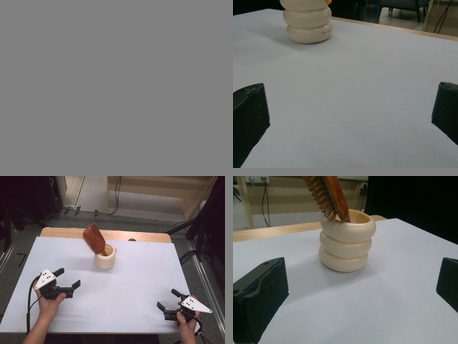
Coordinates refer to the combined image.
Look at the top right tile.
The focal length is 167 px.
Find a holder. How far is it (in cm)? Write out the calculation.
Pixel: (307, 24)
Edge pixels: (285, 22), (329, 22)
Size in the image = 329 − 285 = 44 px
Real size ≈ 9.3 cm
Distance = focal length × real size / size in the image = 167 × 9.3 / 44 = 35.3 cm
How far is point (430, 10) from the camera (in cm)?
130.5
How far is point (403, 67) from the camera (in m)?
0.269
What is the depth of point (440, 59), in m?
0.288
